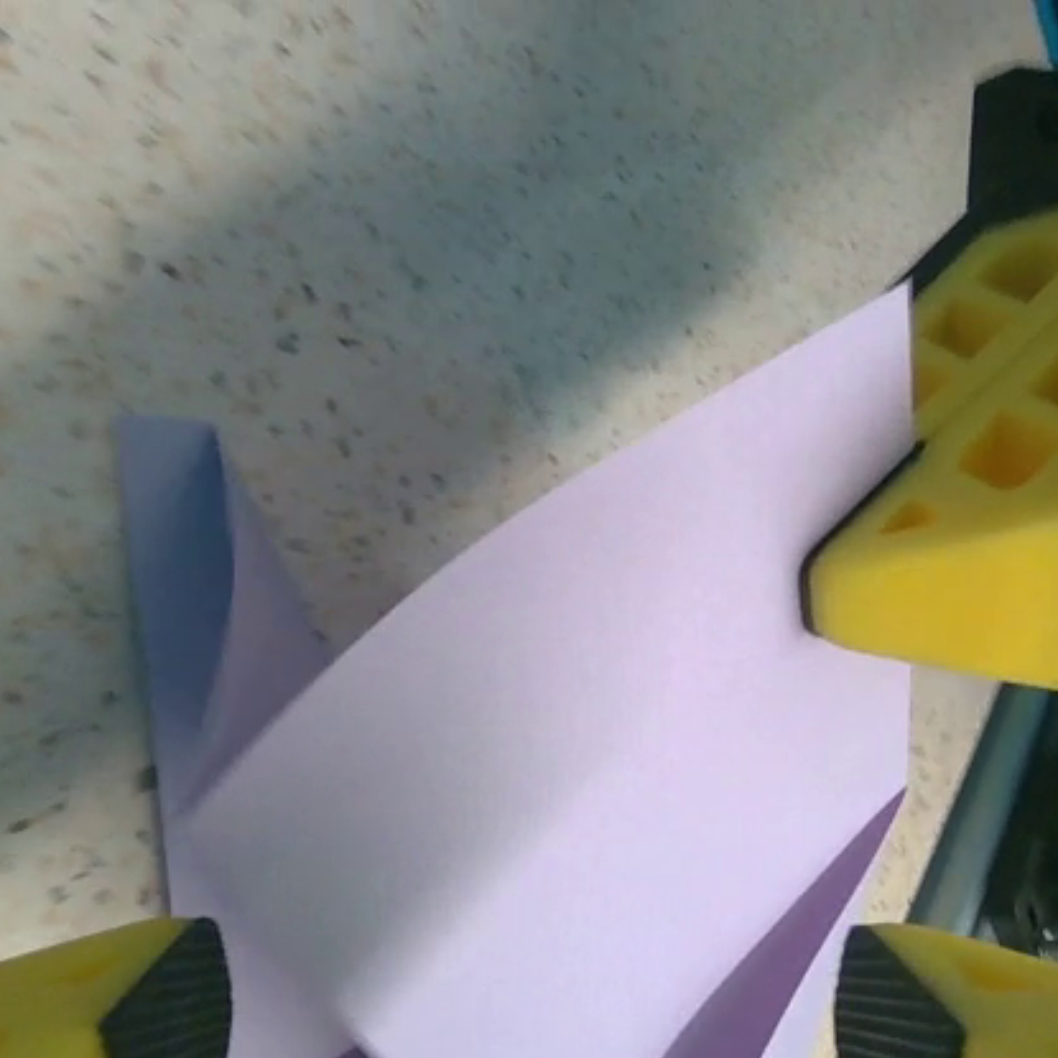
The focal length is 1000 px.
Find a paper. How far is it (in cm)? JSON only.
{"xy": [544, 850], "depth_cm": 12.2}
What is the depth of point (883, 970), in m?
0.08
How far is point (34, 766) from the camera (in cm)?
12.7
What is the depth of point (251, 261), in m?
0.15
